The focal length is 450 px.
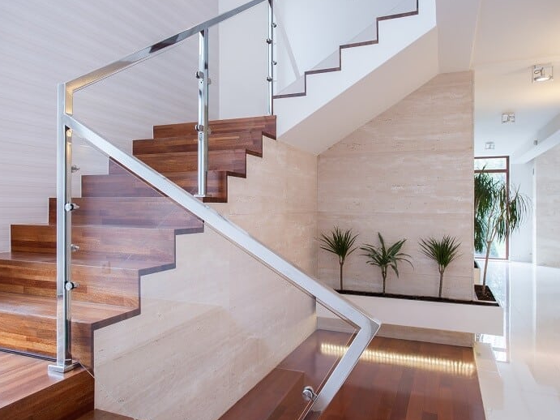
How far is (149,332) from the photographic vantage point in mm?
1486

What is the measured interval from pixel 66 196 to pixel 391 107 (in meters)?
3.95

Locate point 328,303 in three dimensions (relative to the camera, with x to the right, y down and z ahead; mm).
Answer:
(135, 262, 1262)

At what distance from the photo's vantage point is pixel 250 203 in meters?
3.38

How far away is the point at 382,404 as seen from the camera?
3.16m

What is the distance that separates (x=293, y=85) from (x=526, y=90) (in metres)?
3.17

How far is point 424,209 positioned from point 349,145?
1.07 meters

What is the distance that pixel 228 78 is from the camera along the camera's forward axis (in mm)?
4982

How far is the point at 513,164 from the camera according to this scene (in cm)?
1169

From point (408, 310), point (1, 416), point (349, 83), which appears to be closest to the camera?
point (1, 416)

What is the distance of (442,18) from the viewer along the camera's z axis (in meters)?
3.50

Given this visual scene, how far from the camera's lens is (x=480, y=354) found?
429cm

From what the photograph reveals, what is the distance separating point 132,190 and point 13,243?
5.71ft

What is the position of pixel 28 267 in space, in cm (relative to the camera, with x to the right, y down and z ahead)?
(-131, 30, 227)

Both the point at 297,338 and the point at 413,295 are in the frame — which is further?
the point at 413,295

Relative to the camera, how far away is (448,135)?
15.6ft

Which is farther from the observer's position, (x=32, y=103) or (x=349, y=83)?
(x=349, y=83)

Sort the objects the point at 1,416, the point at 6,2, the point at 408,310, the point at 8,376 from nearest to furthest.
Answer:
1. the point at 1,416
2. the point at 8,376
3. the point at 6,2
4. the point at 408,310

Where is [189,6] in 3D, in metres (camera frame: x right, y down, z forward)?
(-0.99, -2.21, 4.85)

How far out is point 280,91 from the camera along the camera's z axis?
3921mm

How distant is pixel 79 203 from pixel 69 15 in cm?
228

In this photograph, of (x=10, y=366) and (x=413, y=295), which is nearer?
(x=10, y=366)

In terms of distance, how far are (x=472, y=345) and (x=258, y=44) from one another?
140 inches
